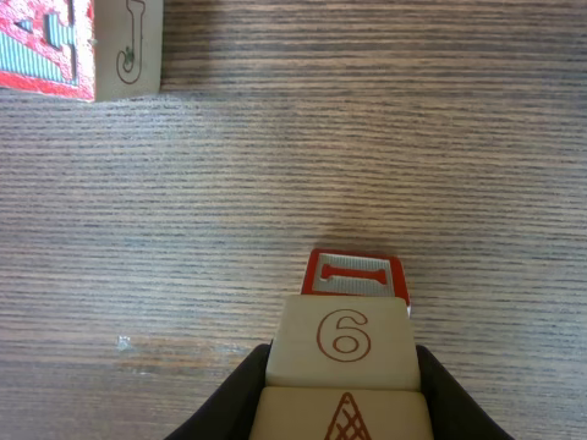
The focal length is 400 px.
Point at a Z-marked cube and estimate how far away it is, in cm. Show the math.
Pixel: (344, 347)
Edges: (274, 340), (413, 344)
Size in the image = sqrt((413 - 274)^2 + (344 - 340)^2) = 139 px
Actual size ≈ 3.0 cm
Distance = focal length * actual size / size in the image = 400 * 3.0 / 139 = 8.6 cm
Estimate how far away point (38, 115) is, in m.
0.121
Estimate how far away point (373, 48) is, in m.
0.110
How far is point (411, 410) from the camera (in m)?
0.073
